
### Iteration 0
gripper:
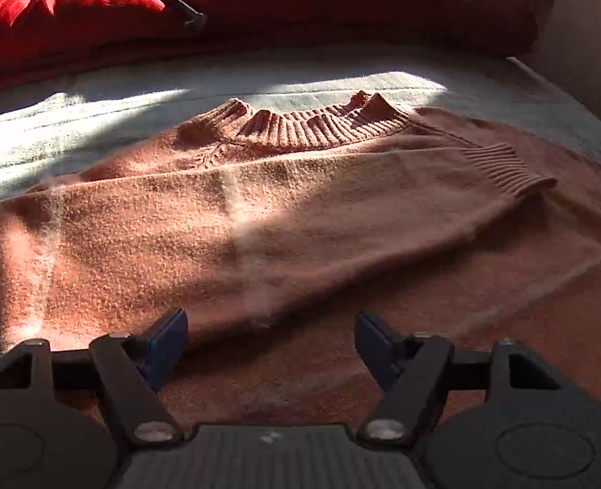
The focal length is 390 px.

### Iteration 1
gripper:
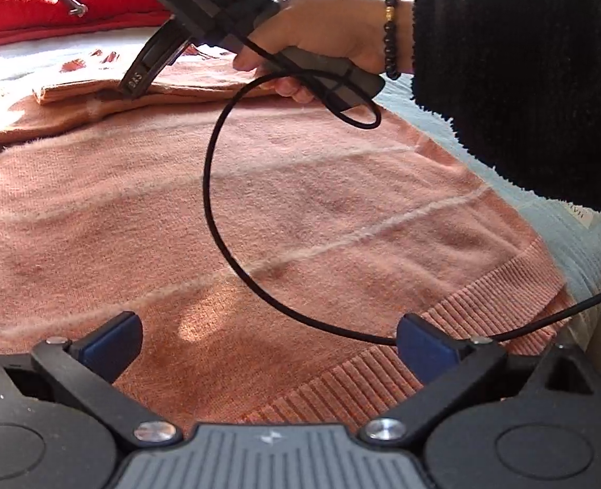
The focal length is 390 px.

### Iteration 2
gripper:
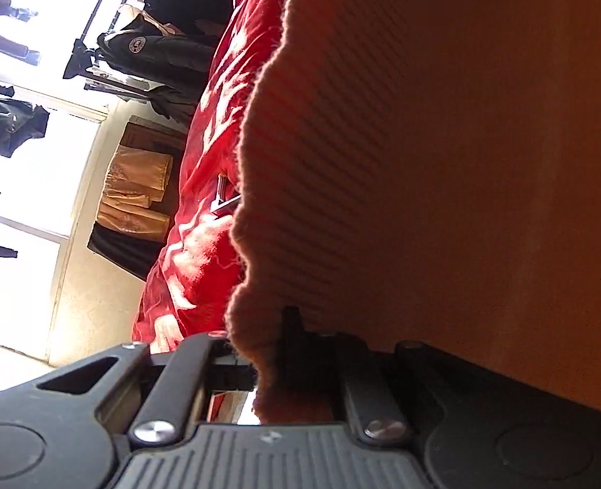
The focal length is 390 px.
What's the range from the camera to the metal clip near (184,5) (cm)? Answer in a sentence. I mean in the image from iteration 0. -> The distance between the lens and the metal clip near (184,5) is 44.3 cm.
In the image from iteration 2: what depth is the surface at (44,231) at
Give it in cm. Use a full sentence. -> The camera's distance to the surface at (44,231) comes out to 193.4 cm.
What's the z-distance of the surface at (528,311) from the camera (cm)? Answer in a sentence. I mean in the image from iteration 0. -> The z-distance from the camera to the surface at (528,311) is 20.2 cm.
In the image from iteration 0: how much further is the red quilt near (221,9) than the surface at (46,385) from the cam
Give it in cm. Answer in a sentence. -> The red quilt near (221,9) sits deeper in the scene than the surface at (46,385), by 39.5 cm.
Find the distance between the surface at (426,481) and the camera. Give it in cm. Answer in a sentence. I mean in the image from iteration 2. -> Along the camera's viewing axis, the surface at (426,481) is 5.2 cm out.
